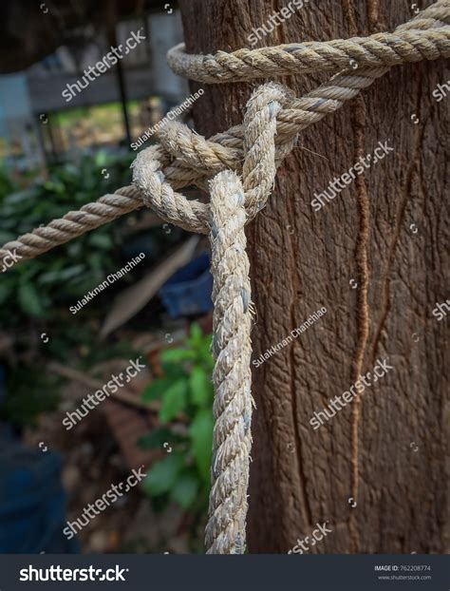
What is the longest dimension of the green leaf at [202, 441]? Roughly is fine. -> 0.1 meters
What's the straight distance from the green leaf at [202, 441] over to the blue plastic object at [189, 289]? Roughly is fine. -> 0.7 meters
